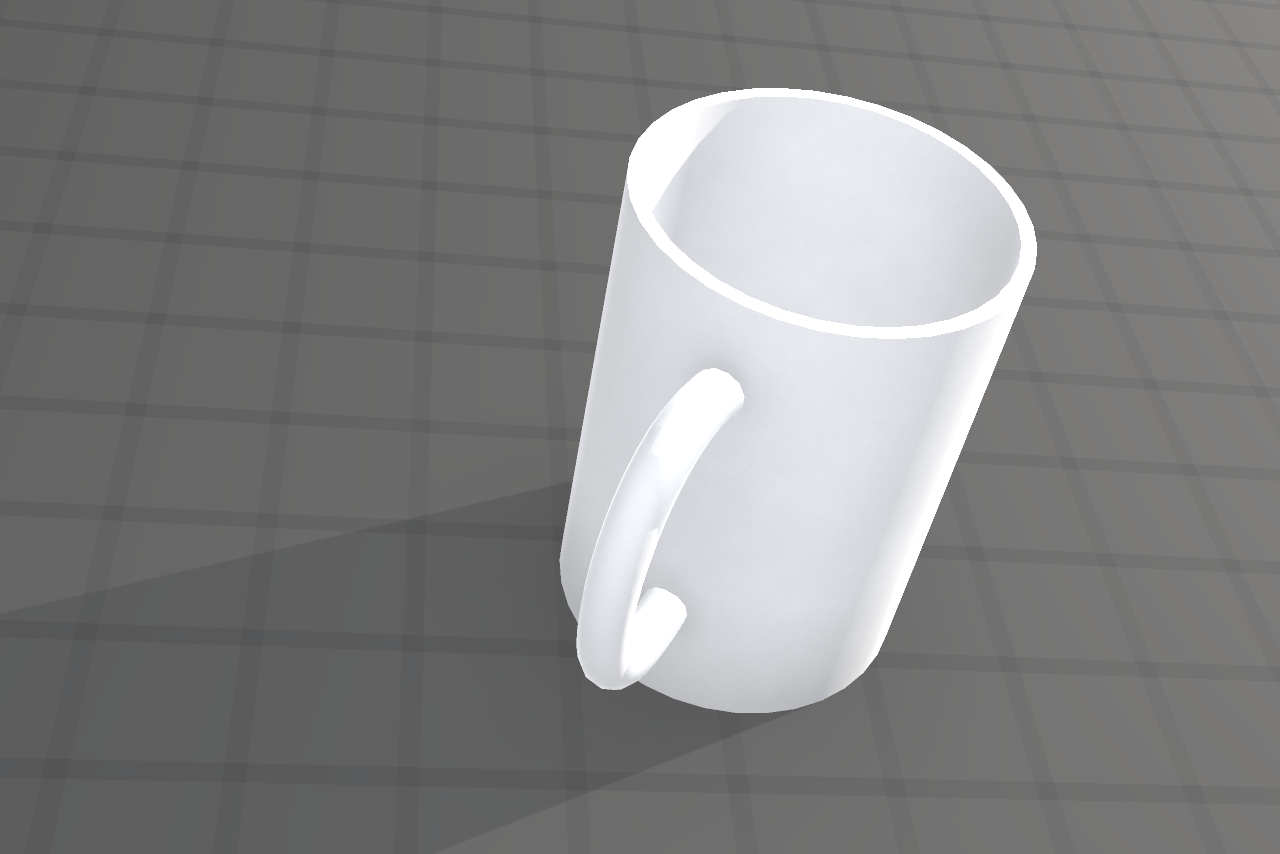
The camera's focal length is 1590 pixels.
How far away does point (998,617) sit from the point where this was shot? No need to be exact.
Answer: 0.37 meters.
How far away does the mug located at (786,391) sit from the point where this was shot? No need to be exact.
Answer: 0.28 meters.
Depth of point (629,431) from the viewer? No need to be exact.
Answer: 0.31 meters.
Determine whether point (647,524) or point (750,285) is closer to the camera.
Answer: Point (647,524).
